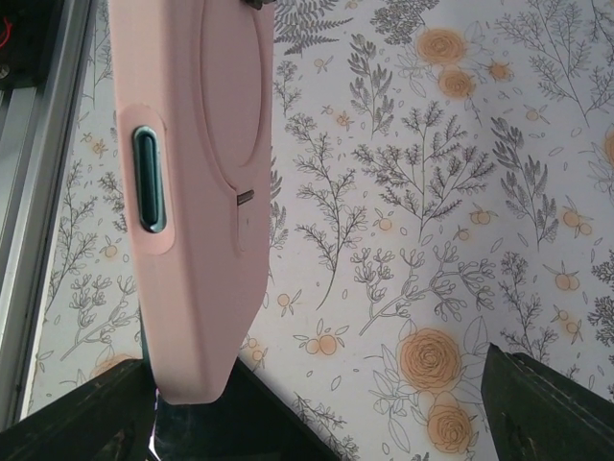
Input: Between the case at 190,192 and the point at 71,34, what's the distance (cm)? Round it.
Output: 41 cm
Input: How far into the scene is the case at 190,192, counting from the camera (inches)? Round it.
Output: 3 in
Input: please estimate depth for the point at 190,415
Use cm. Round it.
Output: 25 cm
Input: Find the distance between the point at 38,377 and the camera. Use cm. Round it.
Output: 28 cm
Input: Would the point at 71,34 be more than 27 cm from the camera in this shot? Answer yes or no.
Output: yes
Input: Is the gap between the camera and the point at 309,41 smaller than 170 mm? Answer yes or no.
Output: no
